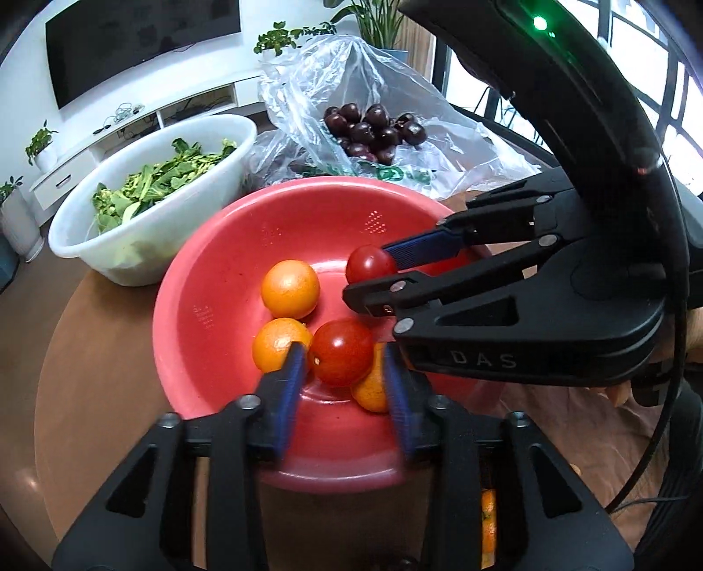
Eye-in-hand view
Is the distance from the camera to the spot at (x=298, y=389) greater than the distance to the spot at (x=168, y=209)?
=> no
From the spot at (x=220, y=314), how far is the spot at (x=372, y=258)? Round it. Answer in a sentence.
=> The distance is about 10 cm.
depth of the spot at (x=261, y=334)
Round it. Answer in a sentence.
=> It's 14 cm away.
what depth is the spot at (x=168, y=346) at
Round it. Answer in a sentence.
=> It's 11 cm away.
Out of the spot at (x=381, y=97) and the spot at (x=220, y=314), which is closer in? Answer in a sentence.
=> The spot at (x=220, y=314) is closer to the camera.
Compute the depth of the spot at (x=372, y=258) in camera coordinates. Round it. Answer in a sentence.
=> That's 15 cm.
